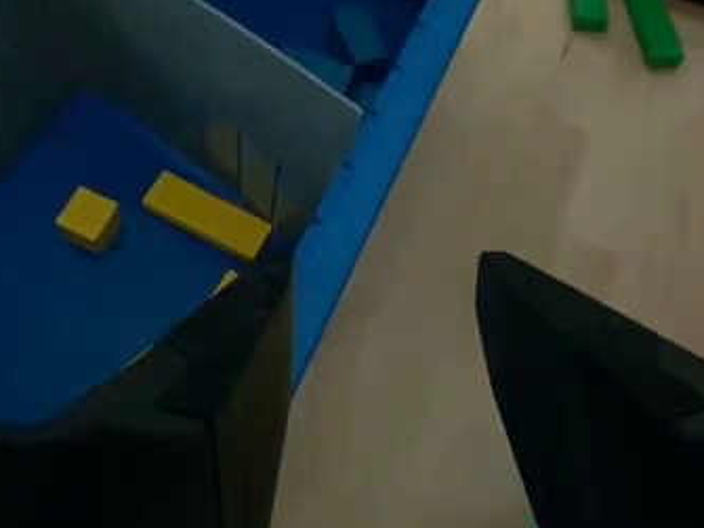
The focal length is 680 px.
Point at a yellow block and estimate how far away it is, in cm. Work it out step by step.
Pixel: (206, 217)
Endpoints: (151, 188), (261, 245)
Size in pixels = √((261 - 151)² + (245 - 188)²) = 124 px
True size ≈ 8.8 cm
Depth = focal length · true size / size in pixels = 680 · 8.8 / 124 = 48.3 cm
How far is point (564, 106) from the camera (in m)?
0.572
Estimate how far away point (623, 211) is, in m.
0.519
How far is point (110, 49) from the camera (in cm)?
44.5
